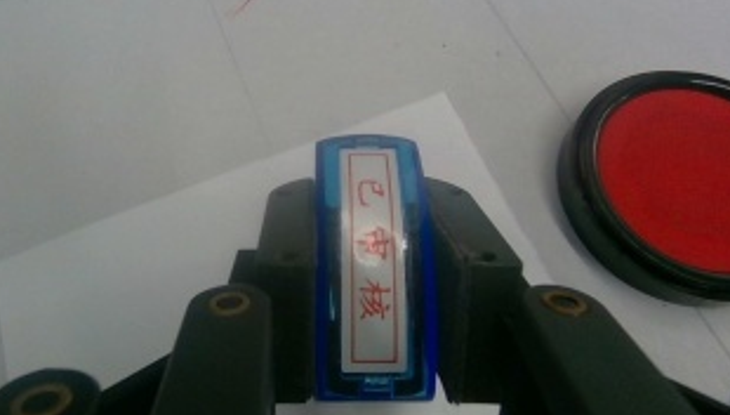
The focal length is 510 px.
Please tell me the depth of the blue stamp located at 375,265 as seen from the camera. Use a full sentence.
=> The distance between the lens and the blue stamp located at 375,265 is 7.9 centimetres.
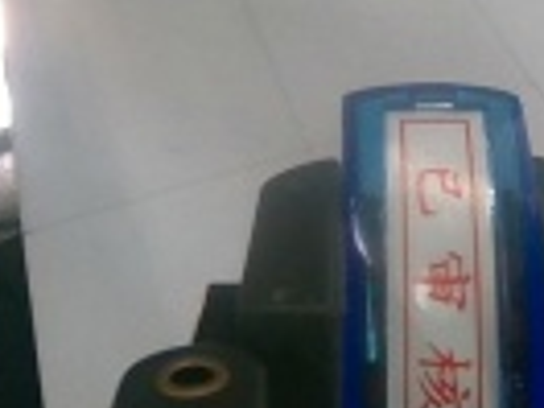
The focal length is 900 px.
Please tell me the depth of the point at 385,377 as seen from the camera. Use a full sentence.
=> The distance between the lens and the point at 385,377 is 7.9 centimetres.
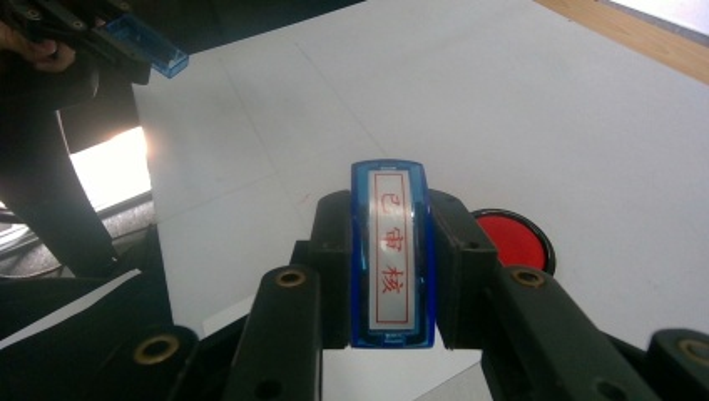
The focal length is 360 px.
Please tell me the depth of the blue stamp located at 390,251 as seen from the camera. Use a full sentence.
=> The distance between the lens and the blue stamp located at 390,251 is 8.1 centimetres.
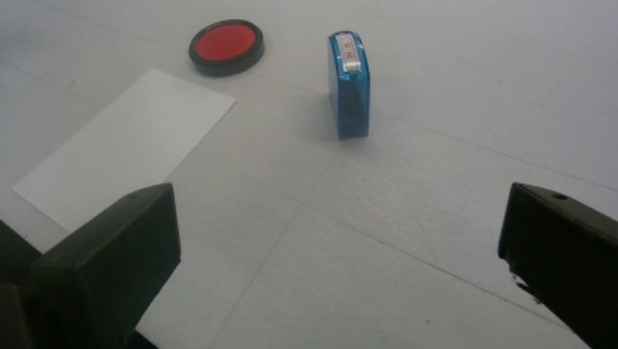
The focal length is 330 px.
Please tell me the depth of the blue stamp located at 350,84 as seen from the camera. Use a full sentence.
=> The distance between the lens and the blue stamp located at 350,84 is 19.4 centimetres.
